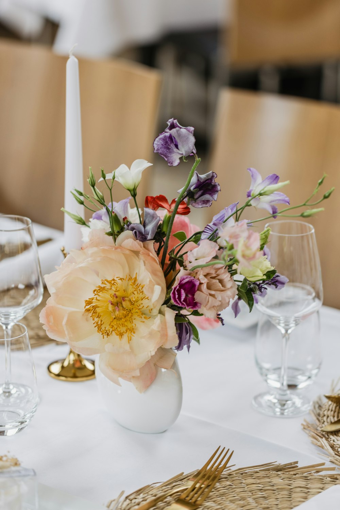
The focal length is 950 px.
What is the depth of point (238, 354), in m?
1.200
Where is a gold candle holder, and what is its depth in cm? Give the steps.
Location: (72, 364)
Edges: (62, 248), (73, 380)
Apparent size = sqrt((73 - 62)^2 + (380 - 248)^2) = 132 px
Physical size ≈ 15.9 cm
Distance = focal length * physical size / apparent size = 950 * 15.9 / 132 = 114.4 cm
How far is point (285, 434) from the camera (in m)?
1.039
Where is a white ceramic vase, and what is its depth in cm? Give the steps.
Location: (145, 402)
Edges: (102, 398), (181, 401)
Apparent size = sqrt((181 - 102)^2 + (401 - 398)^2) = 79 px
Physical size ≈ 8.4 cm
Distance = focal length * physical size / apparent size = 950 * 8.4 / 79 = 101.0 cm
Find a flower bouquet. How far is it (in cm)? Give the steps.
Location: (160, 265)
Edges: (69, 343), (323, 178)
Apparent size = sqrt((323 - 69)^2 + (343 - 178)^2) = 303 px
Physical size ≈ 30.2 cm
Distance = focal length * physical size / apparent size = 950 * 30.2 / 303 = 94.7 cm
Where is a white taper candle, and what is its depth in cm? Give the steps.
Location: (73, 155)
Edges: (71, 50), (73, 247)
Apparent size = sqrt((73 - 71)^2 + (247 - 50)^2) = 197 px
Physical size ≈ 22.8 cm
Distance = focal length * physical size / apparent size = 950 * 22.8 / 197 = 109.9 cm
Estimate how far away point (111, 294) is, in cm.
93.5
